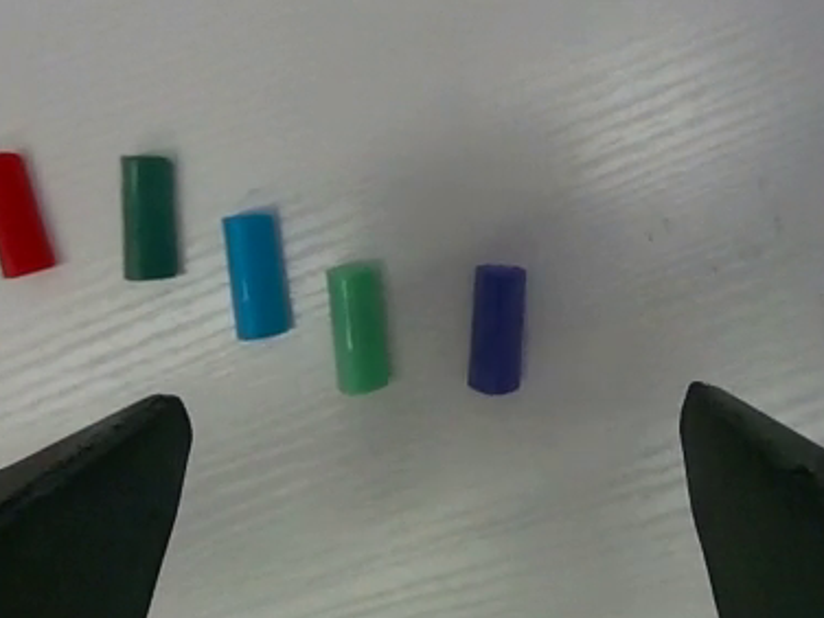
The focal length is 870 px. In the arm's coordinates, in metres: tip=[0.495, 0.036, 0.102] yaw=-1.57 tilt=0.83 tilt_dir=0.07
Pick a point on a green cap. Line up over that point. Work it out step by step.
Green cap: pixel (353, 283)
Going straight down, the gripper lands at: (462, 364)
Error right in the image ≈ -0.025 m
Error up in the image ≈ 0.020 m
Image right, in the arm's axes = (cos(yaw), sin(yaw)) = (cos(-1.57), sin(-1.57)) = (0.001, -1.000)
Image up, in the arm's axes = (-sin(yaw), cos(yaw)) = (1.000, 0.001)
Move = error right * image right + error up * image up = -0.025 * (0.001, -1.000) + 0.020 * (1.000, 0.001) = (0.020, 0.025) m
Target = tip + move = (0.495, 0.036) + (0.020, 0.025) = (0.515, 0.061) m
Length of the move = sqrt(0.020^2 + 0.025^2) = 0.032 m
Lined up before the move (within 0.02 m)? 0.032 >= 0.02, so no
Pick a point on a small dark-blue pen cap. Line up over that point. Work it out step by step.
Small dark-blue pen cap: pixel (498, 283)
Going straight down, the gripper lands at: (462, 364)
Error right in the image ≈ 0.009 m
Error up in the image ≈ 0.020 m
Image right, in the arm's axes = (cos(yaw), sin(yaw)) = (cos(-1.57), sin(-1.57)) = (0.001, -1.000)
Image up, in the arm's axes = (-sin(yaw), cos(yaw)) = (1.000, 0.001)
Move = error right * image right + error up * image up = 0.009 * (0.001, -1.000) + 0.020 * (1.000, 0.001) = (0.020, -0.009) m
Target = tip + move = (0.495, 0.036) + (0.020, -0.009) = (0.515, 0.027) m
Length of the move = sqrt(0.020^2 + (-0.009)^2) = 0.022 m
Lined up before the move (within 0.02 m)? 0.022 >= 0.02, so no
